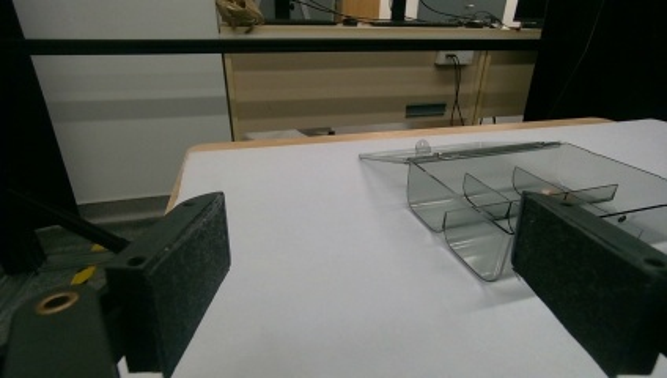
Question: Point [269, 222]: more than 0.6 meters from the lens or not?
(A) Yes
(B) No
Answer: B

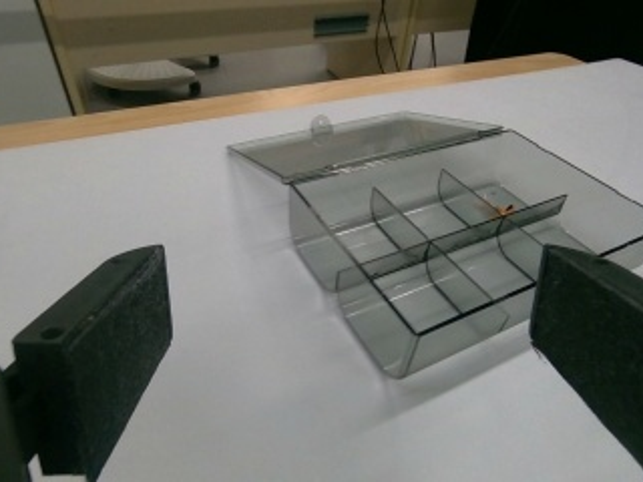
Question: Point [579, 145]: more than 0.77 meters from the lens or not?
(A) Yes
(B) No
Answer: B

